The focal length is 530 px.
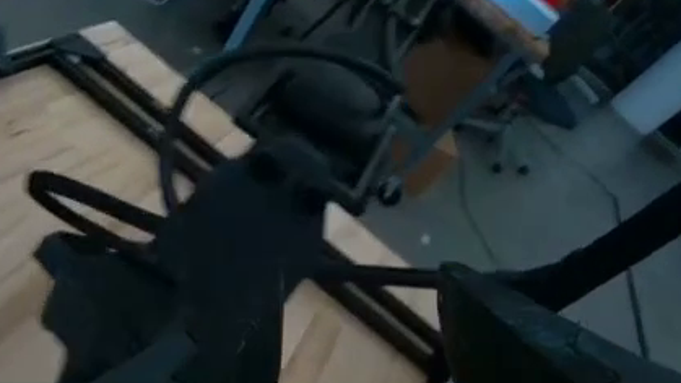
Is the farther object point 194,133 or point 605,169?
point 605,169

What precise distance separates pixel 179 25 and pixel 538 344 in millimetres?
2881

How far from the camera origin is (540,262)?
3190mm

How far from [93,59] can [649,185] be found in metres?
5.92

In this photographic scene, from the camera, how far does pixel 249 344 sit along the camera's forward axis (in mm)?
72

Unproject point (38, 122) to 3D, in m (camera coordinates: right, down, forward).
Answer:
(-0.396, -0.090, 0.668)

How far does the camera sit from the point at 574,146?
5206mm

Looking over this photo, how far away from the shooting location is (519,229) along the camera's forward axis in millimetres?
3328

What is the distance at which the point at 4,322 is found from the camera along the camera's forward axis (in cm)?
48.9

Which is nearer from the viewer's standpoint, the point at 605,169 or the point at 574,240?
the point at 574,240

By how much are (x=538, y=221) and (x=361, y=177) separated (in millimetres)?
3538

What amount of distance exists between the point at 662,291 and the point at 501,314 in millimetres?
4741

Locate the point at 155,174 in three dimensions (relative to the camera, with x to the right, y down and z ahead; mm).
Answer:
(-262, -24, 731)

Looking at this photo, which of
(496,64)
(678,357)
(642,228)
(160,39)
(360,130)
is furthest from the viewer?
(678,357)

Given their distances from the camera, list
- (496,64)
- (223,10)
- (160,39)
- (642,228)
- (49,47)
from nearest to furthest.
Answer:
(642,228), (49,47), (496,64), (160,39), (223,10)

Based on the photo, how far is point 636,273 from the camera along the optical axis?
4002 millimetres

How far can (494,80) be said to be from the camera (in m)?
2.26

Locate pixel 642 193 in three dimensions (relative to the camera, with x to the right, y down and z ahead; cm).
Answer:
(296.0, 2.6, 527.5)

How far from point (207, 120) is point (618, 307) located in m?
3.37

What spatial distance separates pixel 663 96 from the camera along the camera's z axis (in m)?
5.54

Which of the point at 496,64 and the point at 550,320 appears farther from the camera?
the point at 496,64

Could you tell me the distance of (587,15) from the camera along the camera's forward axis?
3.46m

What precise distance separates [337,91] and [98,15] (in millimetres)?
2469
